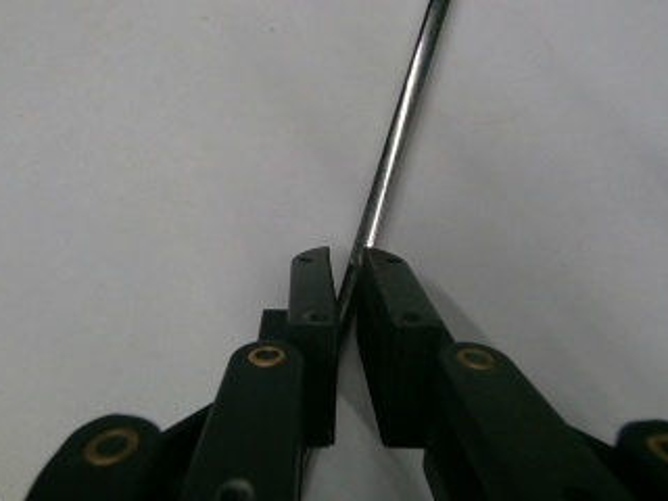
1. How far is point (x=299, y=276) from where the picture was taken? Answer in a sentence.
Measured from the camera, point (x=299, y=276) is 8.7 centimetres away.
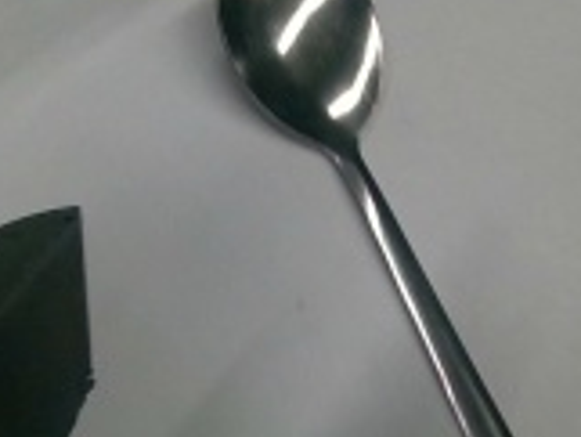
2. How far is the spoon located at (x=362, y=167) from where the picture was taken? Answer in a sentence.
Measured from the camera, the spoon located at (x=362, y=167) is 16.3 centimetres away.
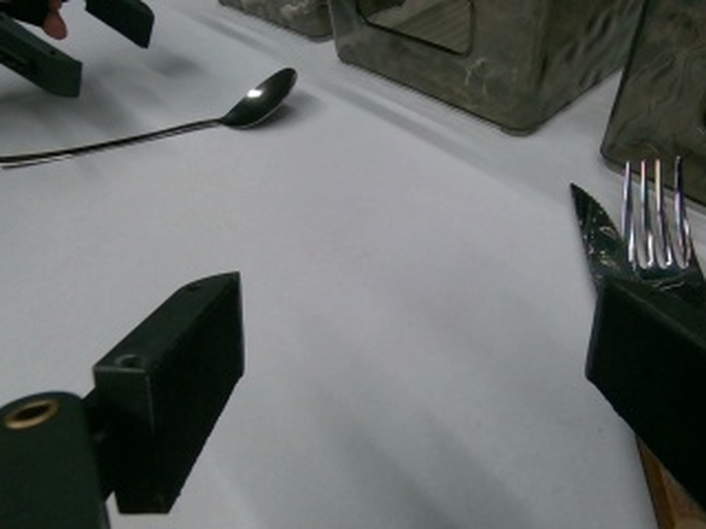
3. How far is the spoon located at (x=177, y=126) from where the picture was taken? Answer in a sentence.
Measured from the camera, the spoon located at (x=177, y=126) is 28.7 centimetres away.
